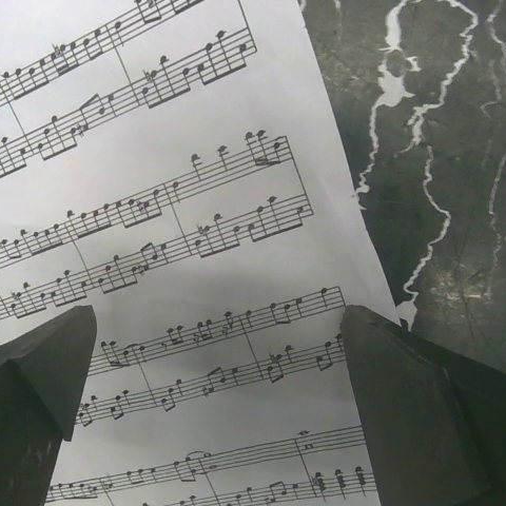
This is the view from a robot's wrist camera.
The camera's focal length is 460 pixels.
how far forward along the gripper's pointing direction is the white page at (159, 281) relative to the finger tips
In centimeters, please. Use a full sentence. Only counting the approach direction, the white page at (159, 281) is forward of the fingertip plane by 1.8cm.
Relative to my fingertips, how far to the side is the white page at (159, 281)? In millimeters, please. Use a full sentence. With respect to the gripper tips, the lateral displacement of the white page at (159, 281) is 21mm to the left.
